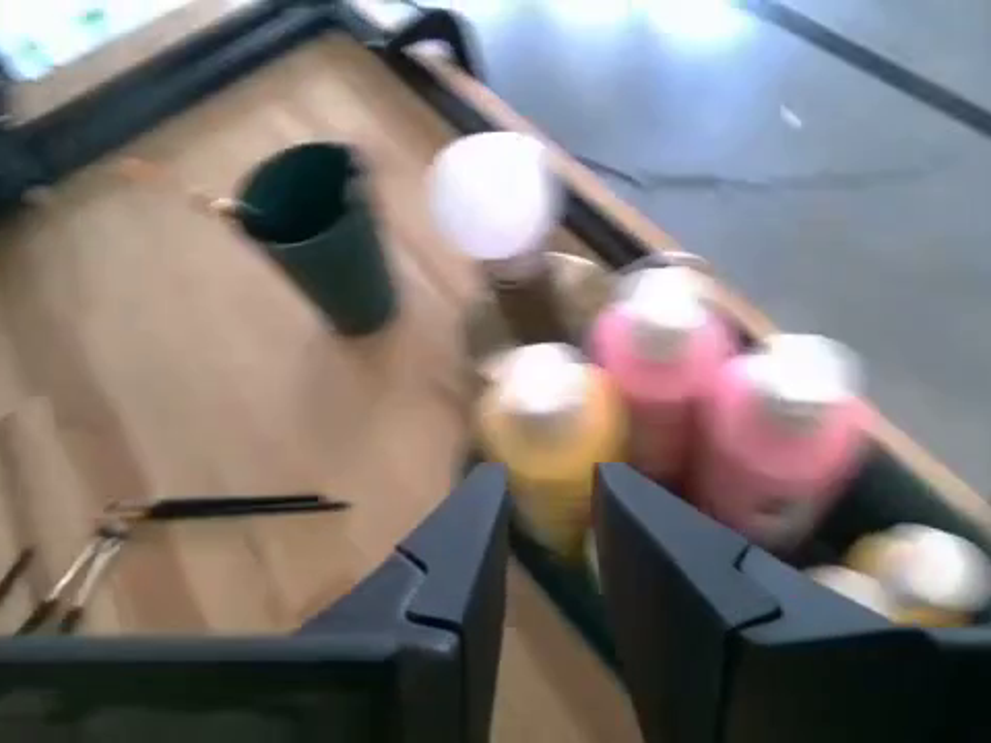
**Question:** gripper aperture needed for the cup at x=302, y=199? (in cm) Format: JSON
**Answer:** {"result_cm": 6}

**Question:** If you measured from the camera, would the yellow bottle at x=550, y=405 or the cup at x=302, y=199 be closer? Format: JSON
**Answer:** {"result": "yellow bottle"}

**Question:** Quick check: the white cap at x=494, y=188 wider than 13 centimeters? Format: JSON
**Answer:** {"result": false}

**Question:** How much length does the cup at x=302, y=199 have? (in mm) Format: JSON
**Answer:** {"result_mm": 109}

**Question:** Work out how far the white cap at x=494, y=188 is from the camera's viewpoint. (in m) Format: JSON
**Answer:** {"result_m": 0.29}

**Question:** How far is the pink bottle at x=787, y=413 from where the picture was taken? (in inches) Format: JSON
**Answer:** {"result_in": 8}

